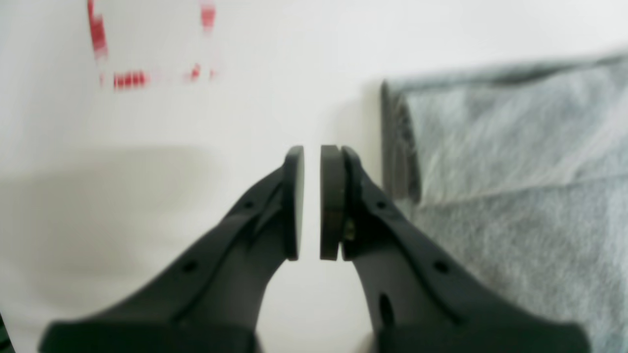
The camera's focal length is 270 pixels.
Question: Camera distance of the t-shirt near column 515, row 171 in mm? Return JSON.
Answer: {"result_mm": 164}

Question: distance from camera to the surface at column 596, row 151 in mm? Return JSON.
Answer: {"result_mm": 164}

Question: Depth reading at the surface at column 588, row 130 in mm? Return JSON.
Answer: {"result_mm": 164}

Question: The surface at column 84, row 205 is how far from the camera in mm? Return JSON.
Answer: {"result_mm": 189}

Question: How far would I have to move to get from the surface at column 596, row 151 to the surface at column 590, row 227 in a straight line in mm? Return JSON.
Answer: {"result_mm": 48}

Question: Compute the depth of the surface at column 590, row 227 in camera coordinates. (in mm) Return JSON.
Answer: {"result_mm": 167}

Question: Let me check the distance from the t-shirt near column 515, row 171 to the surface at column 588, row 130. (in mm) Return JSON.
Answer: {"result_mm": 54}

